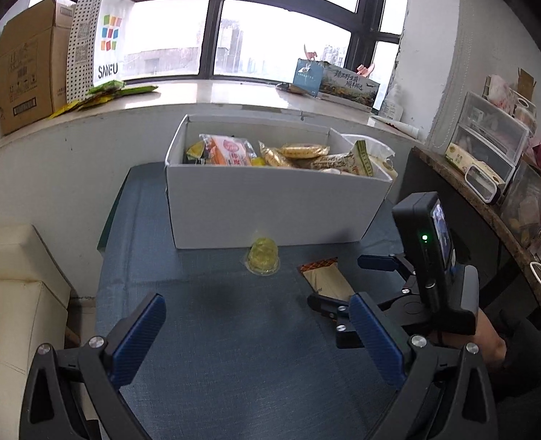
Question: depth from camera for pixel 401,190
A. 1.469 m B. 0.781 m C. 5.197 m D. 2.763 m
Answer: B.

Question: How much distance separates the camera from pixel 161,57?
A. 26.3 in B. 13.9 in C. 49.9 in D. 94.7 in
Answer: A.

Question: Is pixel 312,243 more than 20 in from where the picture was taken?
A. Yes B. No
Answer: B.

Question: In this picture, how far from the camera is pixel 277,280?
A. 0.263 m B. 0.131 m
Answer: A.

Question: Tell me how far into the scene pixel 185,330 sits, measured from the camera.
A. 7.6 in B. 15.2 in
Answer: A.

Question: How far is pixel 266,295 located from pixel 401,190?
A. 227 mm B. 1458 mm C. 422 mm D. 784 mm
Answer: D.

